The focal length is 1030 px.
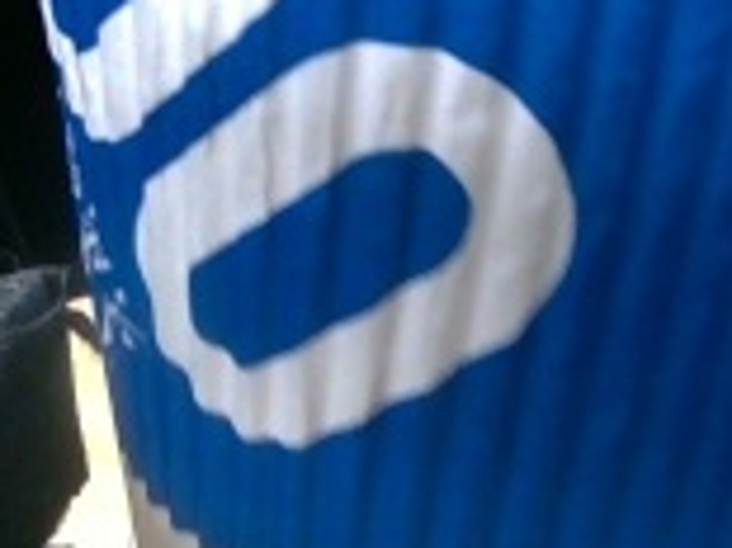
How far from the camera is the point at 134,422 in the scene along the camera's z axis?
2.62 inches

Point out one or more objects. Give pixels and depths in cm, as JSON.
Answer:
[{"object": "cup", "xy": [484, 172], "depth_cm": 4.6}]

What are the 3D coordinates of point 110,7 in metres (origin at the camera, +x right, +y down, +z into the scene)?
(-0.013, -0.013, 0.052)

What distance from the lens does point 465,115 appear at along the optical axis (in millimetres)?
45

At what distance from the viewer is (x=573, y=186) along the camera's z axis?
4.7 centimetres

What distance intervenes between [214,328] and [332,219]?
11 millimetres

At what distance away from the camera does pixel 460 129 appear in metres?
0.046

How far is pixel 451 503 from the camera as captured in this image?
5.4 cm

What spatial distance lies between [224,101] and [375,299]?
0.47 inches

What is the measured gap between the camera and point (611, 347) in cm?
5.0

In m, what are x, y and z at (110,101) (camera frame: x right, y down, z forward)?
(-0.013, -0.009, 0.055)

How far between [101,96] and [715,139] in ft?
0.103

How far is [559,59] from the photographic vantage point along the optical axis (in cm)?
4.4

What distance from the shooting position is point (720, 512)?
0.204ft
